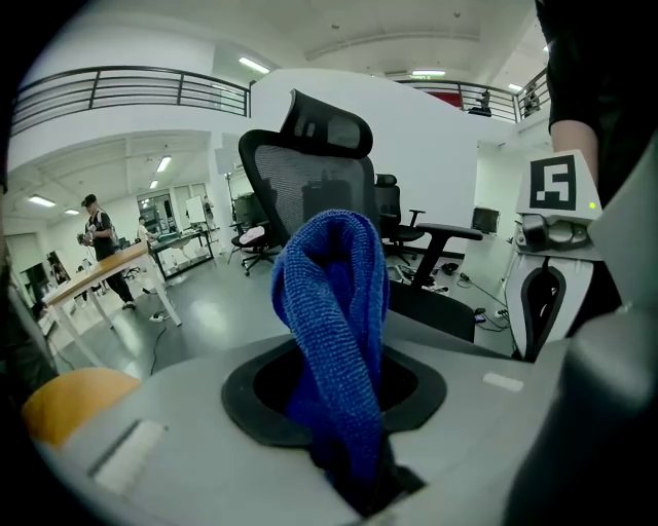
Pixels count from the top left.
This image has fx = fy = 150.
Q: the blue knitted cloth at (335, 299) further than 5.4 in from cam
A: no
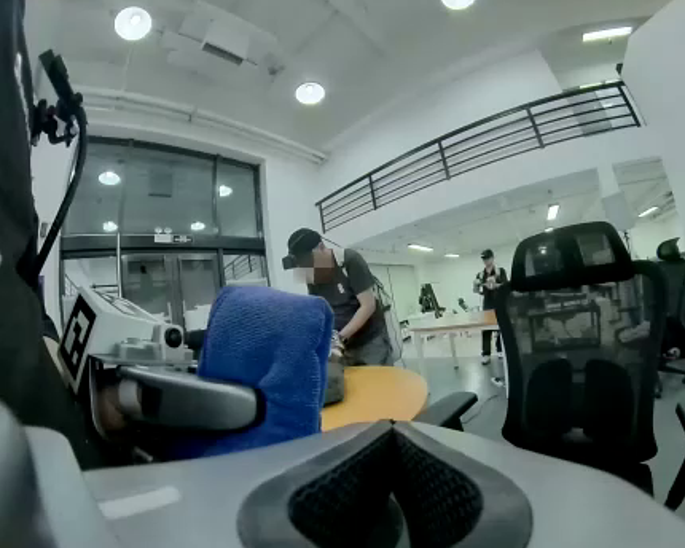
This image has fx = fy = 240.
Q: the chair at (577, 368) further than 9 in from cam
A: yes
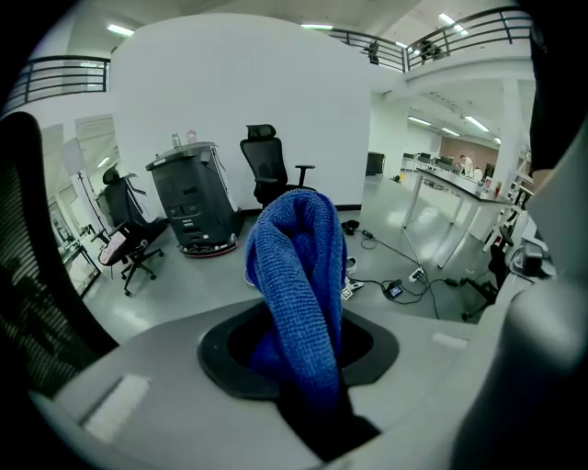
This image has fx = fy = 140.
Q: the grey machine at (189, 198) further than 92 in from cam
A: no
